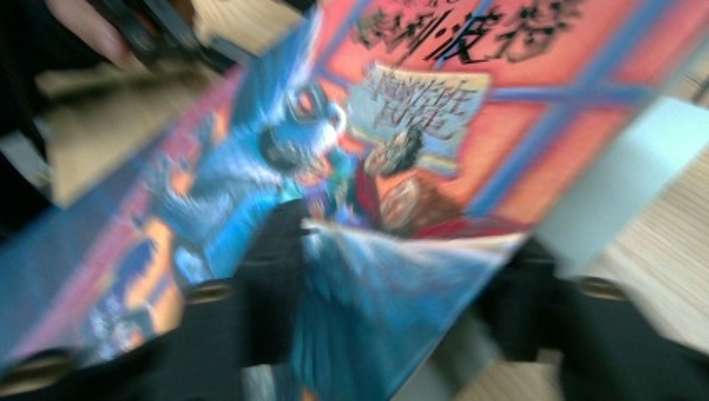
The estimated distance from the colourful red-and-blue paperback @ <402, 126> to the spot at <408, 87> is 0.7 inches.
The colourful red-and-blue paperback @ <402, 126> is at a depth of 4.3 inches.
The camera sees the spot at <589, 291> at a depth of 2.6 inches.
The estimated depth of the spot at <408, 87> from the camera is 4.6 inches.
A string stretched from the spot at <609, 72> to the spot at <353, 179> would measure 3.1 inches.
